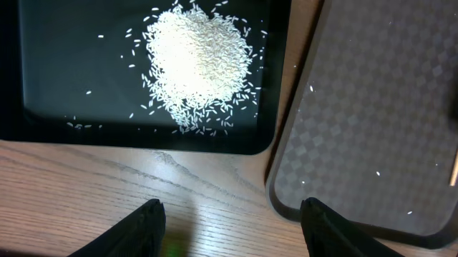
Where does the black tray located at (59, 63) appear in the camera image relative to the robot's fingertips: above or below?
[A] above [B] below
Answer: A
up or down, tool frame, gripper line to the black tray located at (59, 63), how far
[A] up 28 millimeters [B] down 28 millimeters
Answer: A
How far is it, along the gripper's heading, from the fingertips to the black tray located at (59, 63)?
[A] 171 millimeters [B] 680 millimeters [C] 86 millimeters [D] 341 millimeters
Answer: A
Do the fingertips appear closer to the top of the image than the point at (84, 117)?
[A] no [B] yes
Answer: A
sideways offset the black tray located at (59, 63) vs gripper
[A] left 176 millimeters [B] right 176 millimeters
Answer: A
